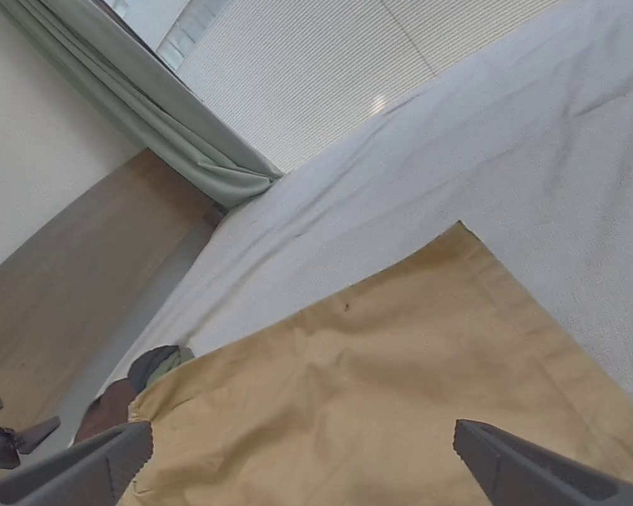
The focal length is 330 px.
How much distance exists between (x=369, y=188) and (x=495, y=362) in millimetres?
430

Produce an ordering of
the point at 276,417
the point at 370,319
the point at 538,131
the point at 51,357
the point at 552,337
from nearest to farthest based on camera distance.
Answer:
the point at 552,337 < the point at 276,417 < the point at 370,319 < the point at 538,131 < the point at 51,357

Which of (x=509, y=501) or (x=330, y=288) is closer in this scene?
(x=509, y=501)

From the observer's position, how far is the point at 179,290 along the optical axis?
96.3 centimetres

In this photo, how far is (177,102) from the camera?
3.665 ft

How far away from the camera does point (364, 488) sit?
0.554 feet

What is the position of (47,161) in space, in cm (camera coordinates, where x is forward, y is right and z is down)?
(96.5, -99.1, -35.0)

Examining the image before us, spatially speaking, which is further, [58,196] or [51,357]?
[58,196]

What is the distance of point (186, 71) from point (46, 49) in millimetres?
663

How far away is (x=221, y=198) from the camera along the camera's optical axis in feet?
4.25

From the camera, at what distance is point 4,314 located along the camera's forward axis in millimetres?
687

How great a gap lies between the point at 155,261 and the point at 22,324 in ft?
1.66

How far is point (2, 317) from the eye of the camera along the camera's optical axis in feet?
2.23

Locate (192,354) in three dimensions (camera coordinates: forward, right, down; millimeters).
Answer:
(543, -219, 181)

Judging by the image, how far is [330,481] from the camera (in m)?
0.18

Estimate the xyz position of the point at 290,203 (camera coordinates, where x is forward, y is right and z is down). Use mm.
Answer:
(854, -68, -129)

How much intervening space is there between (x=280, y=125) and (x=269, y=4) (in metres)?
0.45

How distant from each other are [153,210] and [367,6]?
106.6cm

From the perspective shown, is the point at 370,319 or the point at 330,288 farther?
the point at 330,288

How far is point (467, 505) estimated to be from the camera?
132 millimetres

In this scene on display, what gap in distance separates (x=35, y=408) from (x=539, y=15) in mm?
1735

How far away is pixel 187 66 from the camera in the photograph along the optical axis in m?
1.14

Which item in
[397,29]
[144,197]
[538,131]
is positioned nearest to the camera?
[538,131]
